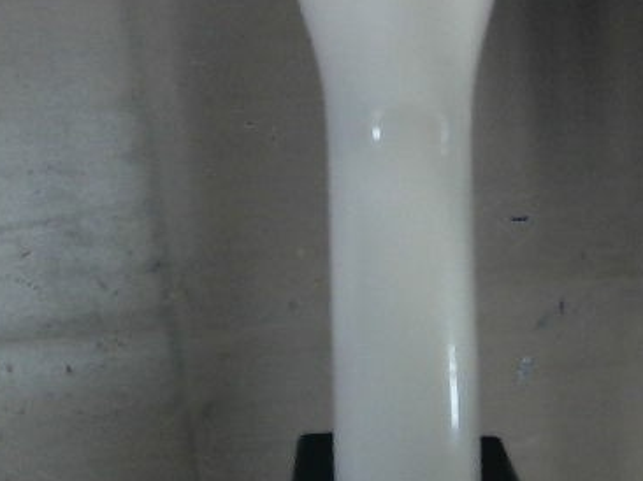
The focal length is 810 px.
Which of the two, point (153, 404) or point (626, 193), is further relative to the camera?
point (153, 404)

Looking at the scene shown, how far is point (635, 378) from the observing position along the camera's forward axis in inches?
13.01

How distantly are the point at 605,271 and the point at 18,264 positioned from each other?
0.738 ft

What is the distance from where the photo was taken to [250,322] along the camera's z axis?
1.047 feet

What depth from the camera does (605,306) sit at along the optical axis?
0.321 metres

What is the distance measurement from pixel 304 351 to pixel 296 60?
4.47 inches

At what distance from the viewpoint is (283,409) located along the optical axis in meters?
0.330

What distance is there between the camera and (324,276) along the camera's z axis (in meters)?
0.315

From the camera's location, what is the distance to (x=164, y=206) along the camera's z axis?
0.305m

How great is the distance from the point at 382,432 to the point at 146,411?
0.212 metres

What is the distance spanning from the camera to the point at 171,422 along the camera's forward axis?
0.330 metres

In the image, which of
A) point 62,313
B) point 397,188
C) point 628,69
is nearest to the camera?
point 397,188

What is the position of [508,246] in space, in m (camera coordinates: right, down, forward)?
(0.072, 0.002, 0.313)

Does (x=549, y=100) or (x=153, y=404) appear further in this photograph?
(x=153, y=404)

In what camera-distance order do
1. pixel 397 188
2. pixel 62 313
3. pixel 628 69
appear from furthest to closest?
pixel 62 313 > pixel 628 69 > pixel 397 188

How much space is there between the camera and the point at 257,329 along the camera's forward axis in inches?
12.60

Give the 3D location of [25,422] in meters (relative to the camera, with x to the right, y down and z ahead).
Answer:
(-0.116, 0.071, 0.329)

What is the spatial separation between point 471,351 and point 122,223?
196mm

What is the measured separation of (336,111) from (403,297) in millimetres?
34

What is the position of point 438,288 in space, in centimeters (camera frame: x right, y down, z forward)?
(1.9, 0.8, 13.5)

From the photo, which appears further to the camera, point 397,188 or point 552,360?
point 552,360

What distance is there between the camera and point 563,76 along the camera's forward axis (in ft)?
0.966

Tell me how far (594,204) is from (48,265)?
209mm
